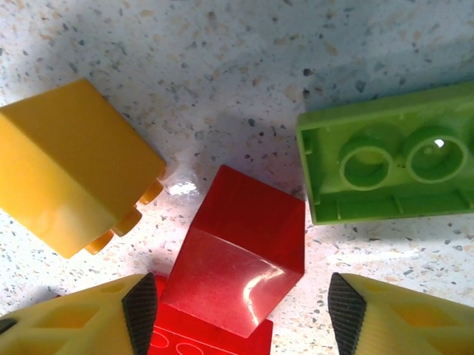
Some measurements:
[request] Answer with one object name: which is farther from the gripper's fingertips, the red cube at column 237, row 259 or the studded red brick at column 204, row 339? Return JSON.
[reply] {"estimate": "studded red brick"}
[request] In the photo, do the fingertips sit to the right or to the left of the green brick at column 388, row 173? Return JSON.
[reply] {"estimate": "left"}
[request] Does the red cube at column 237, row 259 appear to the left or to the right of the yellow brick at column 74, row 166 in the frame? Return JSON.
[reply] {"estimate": "right"}
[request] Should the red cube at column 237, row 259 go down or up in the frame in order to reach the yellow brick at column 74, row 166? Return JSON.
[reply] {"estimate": "up"}
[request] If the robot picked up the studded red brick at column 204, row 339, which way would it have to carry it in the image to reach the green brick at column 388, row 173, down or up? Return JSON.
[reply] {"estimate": "up"}
